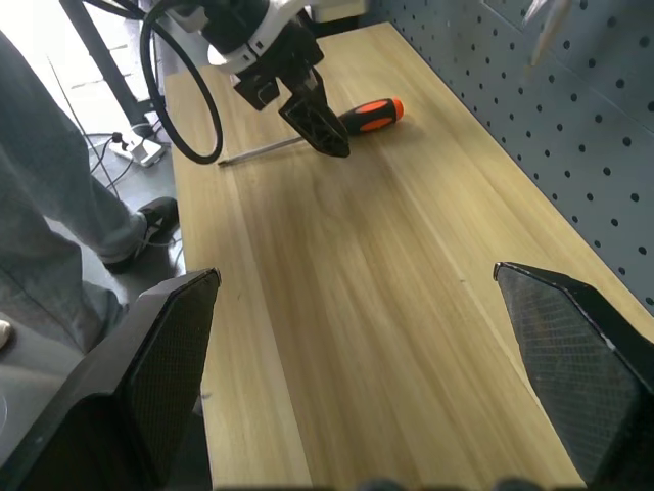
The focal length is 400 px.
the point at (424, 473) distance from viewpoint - 10 in.
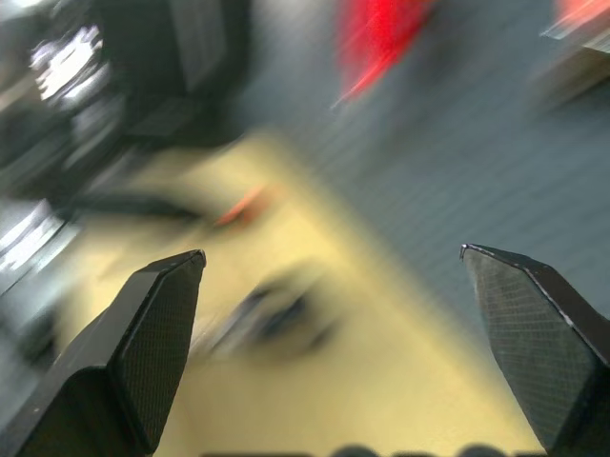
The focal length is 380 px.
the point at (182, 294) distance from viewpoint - 4 in.
